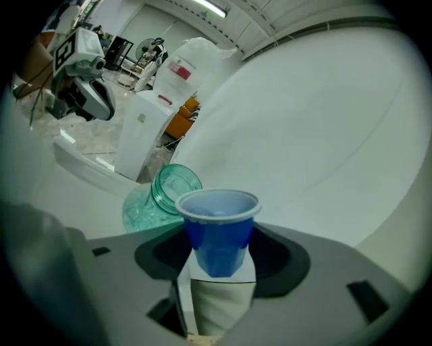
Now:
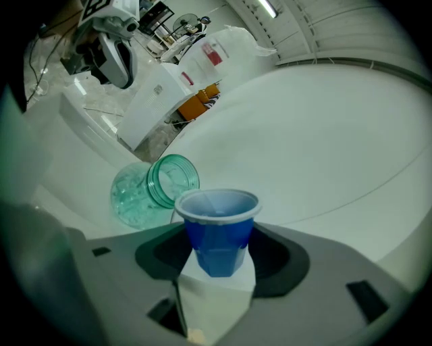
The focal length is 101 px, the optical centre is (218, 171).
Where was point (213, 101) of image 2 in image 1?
[196, 114]
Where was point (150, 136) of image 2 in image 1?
[147, 163]
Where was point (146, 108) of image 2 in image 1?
[136, 138]
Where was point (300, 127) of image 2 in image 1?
[279, 108]
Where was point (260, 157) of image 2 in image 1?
[252, 148]
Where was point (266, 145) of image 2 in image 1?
[254, 136]
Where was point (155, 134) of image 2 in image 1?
[151, 160]
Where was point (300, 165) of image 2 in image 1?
[290, 141]
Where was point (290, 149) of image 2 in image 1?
[277, 131]
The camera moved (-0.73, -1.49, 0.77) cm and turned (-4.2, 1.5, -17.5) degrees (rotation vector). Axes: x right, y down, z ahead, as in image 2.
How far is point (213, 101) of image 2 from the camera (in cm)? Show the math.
Match in image 1: (196, 114)
Lens distortion: too large to triangulate
Depth by eye ≈ 172.6 cm
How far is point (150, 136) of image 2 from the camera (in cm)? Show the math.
Match in image 1: (147, 163)
Lens distortion: too large to triangulate
Depth by eye ≈ 115.0 cm
